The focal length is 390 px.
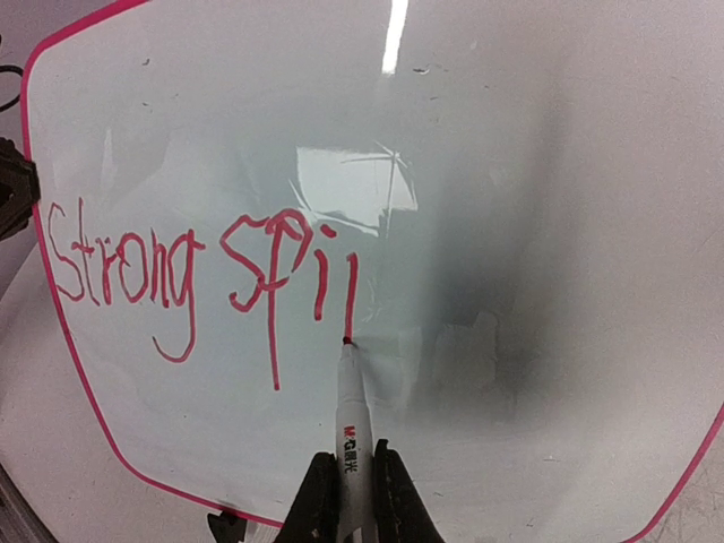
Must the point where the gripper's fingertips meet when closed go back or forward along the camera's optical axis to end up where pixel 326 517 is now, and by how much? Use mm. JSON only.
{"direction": "back", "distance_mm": 31}

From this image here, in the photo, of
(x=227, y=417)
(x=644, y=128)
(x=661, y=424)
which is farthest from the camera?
(x=227, y=417)

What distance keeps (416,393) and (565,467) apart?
0.276 feet

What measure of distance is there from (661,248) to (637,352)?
0.04 meters

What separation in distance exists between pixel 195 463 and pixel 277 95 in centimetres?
20.4

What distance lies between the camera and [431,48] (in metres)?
0.10

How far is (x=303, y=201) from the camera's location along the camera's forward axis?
0.434 feet

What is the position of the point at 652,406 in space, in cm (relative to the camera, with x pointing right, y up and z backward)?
(12.8, -5.9, -12.7)

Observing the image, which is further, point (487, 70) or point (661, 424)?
point (661, 424)

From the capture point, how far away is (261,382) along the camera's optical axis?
165 millimetres

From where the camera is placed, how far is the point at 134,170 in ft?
0.47

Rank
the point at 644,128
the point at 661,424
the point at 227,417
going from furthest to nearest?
the point at 227,417
the point at 661,424
the point at 644,128

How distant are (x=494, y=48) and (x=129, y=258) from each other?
0.559 feet

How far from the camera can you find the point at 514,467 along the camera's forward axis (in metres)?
0.15

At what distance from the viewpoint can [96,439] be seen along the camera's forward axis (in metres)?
0.28

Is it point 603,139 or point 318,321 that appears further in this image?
point 318,321

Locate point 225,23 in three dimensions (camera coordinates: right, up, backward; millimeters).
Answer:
(-46, 89, -115)

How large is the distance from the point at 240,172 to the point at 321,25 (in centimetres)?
5.9

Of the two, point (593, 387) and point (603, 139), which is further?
point (593, 387)

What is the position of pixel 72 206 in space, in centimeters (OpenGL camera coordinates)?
(-14.1, 3.2, -15.9)

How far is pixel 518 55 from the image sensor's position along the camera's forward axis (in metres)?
0.10

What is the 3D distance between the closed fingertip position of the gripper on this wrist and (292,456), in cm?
9.9

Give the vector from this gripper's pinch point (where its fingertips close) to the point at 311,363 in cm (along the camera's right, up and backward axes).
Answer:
(-2.0, 1.3, -6.1)

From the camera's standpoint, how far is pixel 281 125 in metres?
0.12

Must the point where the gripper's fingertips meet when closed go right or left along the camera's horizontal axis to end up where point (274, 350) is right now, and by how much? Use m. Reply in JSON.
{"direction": "left", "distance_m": 0.035}

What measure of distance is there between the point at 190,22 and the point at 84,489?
37.4cm

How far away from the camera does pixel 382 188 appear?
0.12m
